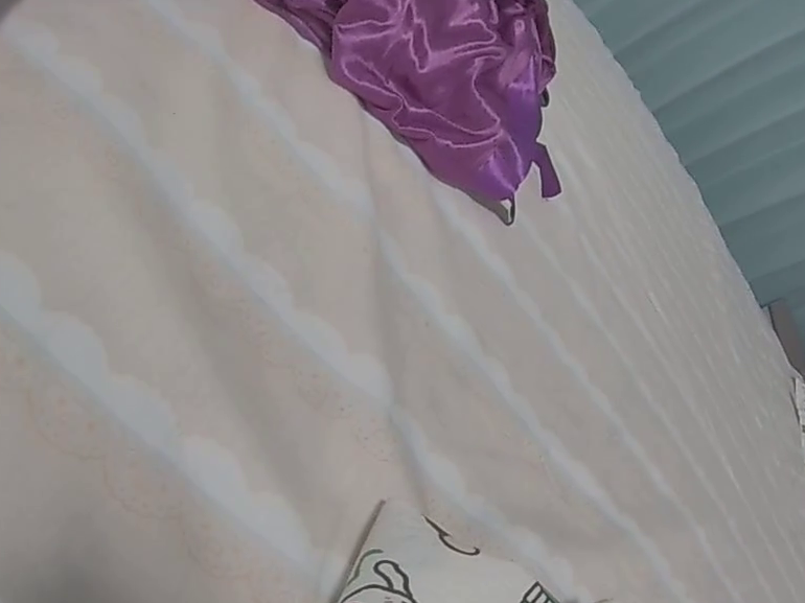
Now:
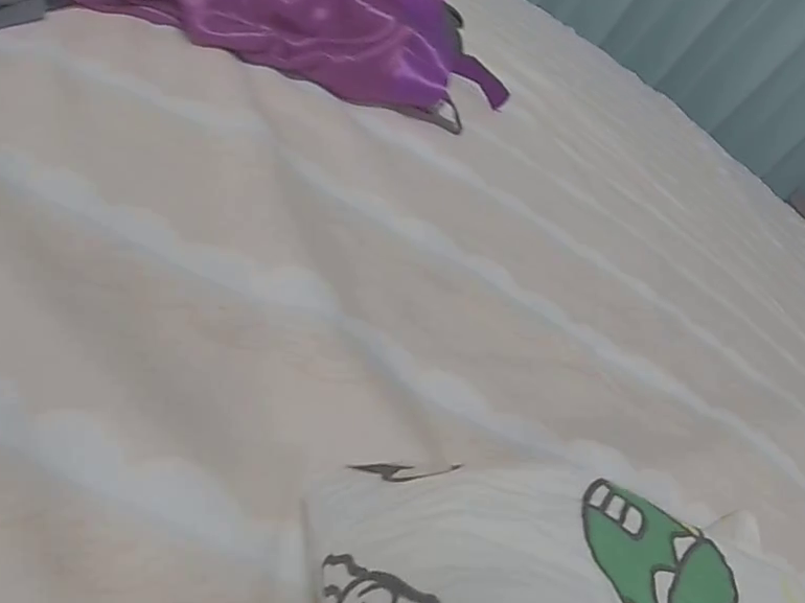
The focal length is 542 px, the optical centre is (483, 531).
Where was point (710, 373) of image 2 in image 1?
[628, 483]
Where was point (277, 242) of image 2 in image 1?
[359, 325]
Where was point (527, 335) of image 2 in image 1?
[506, 435]
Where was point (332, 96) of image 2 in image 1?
[424, 168]
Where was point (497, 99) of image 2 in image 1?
[549, 190]
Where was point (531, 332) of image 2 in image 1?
[509, 433]
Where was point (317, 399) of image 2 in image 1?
[363, 466]
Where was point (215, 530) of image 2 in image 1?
[290, 549]
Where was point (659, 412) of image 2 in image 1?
[578, 511]
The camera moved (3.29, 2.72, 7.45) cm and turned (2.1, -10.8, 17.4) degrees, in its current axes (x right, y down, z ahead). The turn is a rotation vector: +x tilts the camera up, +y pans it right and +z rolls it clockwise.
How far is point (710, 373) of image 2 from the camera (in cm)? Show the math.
In image 1: (628, 483)
Lens distortion: too large to triangulate
Estimated depth ≈ 28.4 cm
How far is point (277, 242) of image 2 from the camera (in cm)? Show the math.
In image 1: (359, 325)
Lens distortion: too large to triangulate
Estimated depth ≈ 15.7 cm
